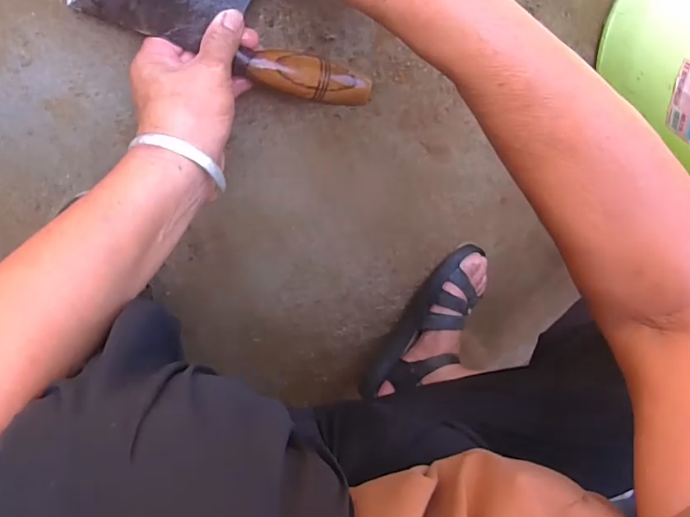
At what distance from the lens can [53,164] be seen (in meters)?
0.333

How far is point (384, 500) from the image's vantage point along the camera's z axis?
0.202m

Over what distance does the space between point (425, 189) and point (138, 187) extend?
34.3 cm

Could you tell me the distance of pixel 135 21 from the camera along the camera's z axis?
11.19 inches

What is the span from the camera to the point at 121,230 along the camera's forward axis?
0.770ft

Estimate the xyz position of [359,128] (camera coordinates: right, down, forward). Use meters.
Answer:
(0.015, -0.115, 0.441)

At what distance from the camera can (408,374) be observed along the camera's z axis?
602 mm

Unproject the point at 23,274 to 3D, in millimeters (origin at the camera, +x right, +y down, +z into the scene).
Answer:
(-148, 9, 200)

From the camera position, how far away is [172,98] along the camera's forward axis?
261 mm

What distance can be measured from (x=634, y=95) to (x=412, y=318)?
0.381 metres

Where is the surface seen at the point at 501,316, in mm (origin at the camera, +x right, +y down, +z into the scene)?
(246, 89, 753)

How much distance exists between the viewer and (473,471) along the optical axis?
22.4 cm

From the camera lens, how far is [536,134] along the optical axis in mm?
214

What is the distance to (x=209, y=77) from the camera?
0.891 feet
